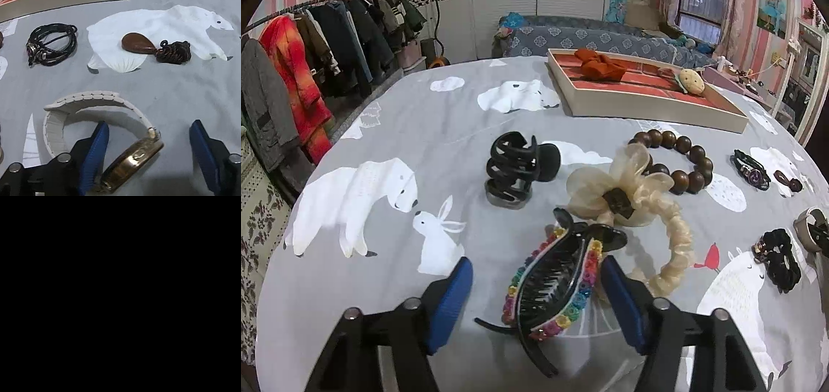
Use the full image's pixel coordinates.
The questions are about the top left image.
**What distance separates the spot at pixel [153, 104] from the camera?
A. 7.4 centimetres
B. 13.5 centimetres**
B

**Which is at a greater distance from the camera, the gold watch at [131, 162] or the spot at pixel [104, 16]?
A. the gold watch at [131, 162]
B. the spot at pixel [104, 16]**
B

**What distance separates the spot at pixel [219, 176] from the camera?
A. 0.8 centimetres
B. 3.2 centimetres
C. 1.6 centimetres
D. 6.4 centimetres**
D

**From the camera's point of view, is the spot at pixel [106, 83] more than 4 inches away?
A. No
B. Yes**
B

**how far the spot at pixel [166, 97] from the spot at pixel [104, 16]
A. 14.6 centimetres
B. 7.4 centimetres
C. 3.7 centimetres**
A

